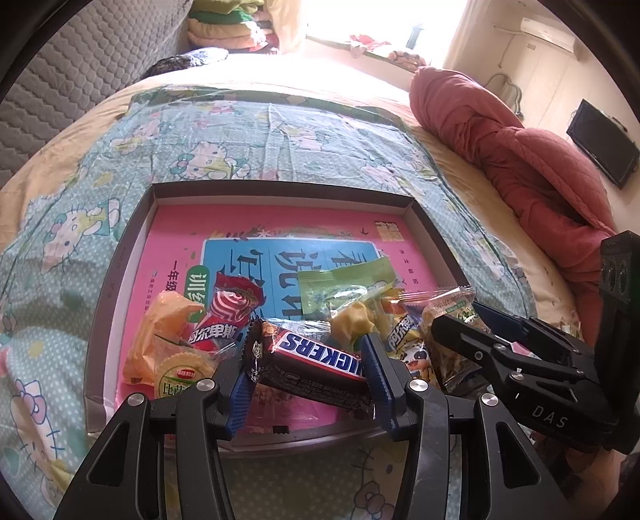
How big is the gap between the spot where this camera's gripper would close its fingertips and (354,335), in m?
0.033

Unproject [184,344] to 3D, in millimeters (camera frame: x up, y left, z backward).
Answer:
(-38, 72, -118)

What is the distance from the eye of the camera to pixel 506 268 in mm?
304

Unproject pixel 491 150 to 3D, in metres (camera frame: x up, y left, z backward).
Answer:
(0.354, -0.504, -0.506)

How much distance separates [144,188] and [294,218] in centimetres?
18.6

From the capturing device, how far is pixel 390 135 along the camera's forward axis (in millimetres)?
489

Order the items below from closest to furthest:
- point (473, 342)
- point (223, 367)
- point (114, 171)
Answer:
point (223, 367), point (473, 342), point (114, 171)

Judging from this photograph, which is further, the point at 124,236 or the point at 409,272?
the point at 409,272

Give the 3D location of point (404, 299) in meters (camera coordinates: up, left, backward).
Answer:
(-0.019, -0.067, -0.177)

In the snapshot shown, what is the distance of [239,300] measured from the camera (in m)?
0.154

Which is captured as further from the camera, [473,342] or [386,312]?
[386,312]

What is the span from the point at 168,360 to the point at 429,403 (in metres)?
0.111

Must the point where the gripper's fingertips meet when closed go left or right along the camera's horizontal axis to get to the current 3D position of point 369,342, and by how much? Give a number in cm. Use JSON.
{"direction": "right", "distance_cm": 2.5}

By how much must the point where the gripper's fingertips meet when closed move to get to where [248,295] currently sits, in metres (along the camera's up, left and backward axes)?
(0.021, 0.043, -0.027)

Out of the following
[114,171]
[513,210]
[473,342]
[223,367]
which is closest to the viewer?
[223,367]

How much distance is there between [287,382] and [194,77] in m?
0.881

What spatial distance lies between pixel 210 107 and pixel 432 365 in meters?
0.550

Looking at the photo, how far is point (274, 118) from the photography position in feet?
1.292

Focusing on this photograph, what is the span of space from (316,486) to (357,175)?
0.357m

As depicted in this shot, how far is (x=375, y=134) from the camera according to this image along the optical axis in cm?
45.7

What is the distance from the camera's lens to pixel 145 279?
0.164 meters

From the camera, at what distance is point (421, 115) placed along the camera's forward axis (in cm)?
60.5

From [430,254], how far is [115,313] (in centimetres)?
29.9

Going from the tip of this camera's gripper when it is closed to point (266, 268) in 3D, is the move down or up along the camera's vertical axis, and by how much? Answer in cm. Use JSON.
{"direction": "up", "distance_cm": 4.0}

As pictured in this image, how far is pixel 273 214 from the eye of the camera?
0.788ft

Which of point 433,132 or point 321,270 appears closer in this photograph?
point 321,270

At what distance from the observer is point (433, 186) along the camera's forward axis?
1.308 feet
